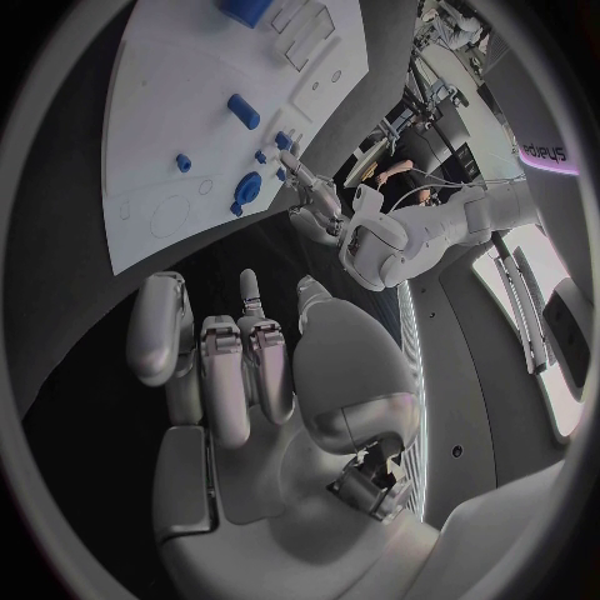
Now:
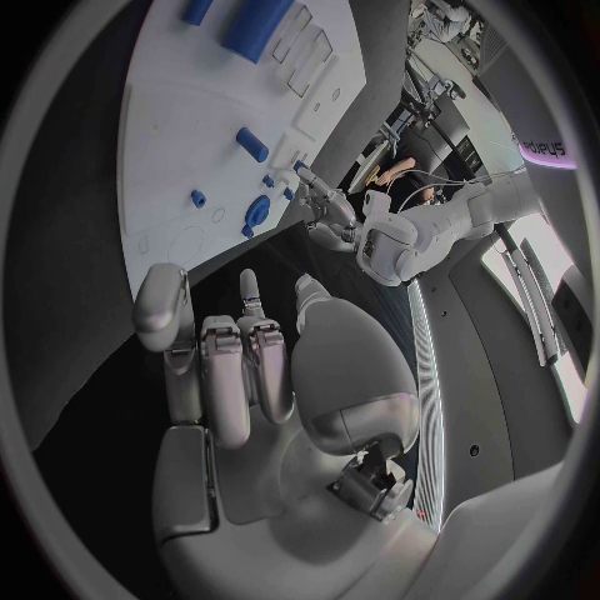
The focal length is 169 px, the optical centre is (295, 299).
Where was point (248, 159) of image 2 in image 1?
[239, 128]
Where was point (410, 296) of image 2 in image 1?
[399, 295]
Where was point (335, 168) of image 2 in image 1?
[331, 156]
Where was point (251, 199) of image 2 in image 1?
[242, 174]
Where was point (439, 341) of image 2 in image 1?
[426, 342]
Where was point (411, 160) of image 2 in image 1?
[409, 162]
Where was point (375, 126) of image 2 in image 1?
[375, 119]
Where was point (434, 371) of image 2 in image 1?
[420, 372]
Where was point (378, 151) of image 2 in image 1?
[376, 148]
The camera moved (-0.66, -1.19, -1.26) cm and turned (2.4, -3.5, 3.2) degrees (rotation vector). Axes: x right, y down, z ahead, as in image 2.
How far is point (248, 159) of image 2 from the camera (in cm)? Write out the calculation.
Match in image 1: (239, 128)
Lens distortion: too large to triangulate
Depth by eye ≈ 18.4 cm
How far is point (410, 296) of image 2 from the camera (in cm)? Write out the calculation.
Match in image 1: (399, 295)
Lens distortion: too large to triangulate
Depth by eye ≈ 249.9 cm
